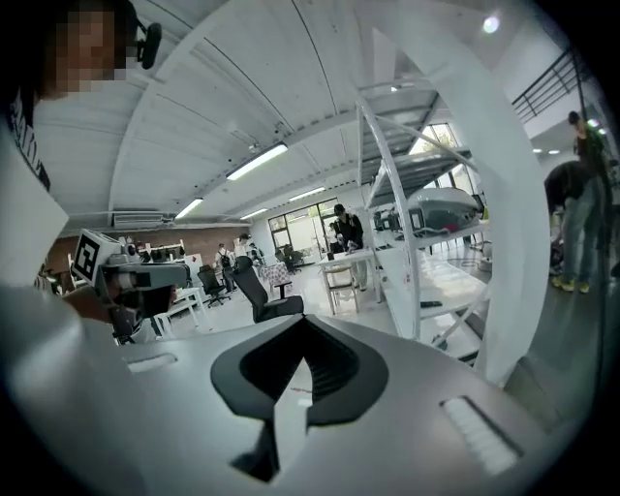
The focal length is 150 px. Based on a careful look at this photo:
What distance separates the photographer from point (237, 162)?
2445mm

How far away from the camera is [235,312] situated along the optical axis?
284.1cm

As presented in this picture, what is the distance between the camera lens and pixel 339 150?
2936 mm

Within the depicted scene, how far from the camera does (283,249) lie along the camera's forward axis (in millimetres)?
4531

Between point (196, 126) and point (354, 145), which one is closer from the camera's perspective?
point (196, 126)

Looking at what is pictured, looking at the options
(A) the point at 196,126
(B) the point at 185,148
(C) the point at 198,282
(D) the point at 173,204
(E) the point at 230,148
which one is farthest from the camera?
(C) the point at 198,282

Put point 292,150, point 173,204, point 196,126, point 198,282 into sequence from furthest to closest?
point 198,282 → point 173,204 → point 292,150 → point 196,126

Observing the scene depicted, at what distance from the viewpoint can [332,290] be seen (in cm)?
202.2

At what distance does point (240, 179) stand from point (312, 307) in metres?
3.19

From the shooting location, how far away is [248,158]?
2444 millimetres

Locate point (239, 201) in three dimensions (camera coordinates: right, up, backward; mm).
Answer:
(-2187, 1351, -4307)

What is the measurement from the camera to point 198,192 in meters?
2.96

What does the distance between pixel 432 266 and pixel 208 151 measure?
3387 millimetres

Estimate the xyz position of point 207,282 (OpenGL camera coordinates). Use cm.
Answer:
(-280.8, -108.5, -354.0)

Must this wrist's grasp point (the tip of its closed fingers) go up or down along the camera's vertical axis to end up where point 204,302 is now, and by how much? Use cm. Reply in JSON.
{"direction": "down", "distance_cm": 169.0}

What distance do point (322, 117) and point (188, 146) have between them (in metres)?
2.06

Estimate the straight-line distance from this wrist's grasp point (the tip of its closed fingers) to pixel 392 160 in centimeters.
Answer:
76.3

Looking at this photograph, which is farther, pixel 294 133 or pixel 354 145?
pixel 354 145

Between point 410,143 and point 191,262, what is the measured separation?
5404 millimetres

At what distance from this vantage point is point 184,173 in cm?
210.9

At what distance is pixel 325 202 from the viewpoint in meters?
4.45

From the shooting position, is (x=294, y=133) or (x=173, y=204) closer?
(x=294, y=133)

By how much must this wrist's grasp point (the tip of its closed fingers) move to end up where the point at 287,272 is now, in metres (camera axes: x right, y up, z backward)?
(-0.506, -0.646, -3.330)

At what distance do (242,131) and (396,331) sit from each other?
3009mm

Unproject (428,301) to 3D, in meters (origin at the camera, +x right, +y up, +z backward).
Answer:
(0.738, -0.359, -0.717)

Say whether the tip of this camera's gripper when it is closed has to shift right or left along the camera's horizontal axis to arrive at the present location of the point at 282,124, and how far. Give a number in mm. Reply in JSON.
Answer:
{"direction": "left", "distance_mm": 384}

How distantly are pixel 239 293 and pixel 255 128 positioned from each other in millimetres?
4334
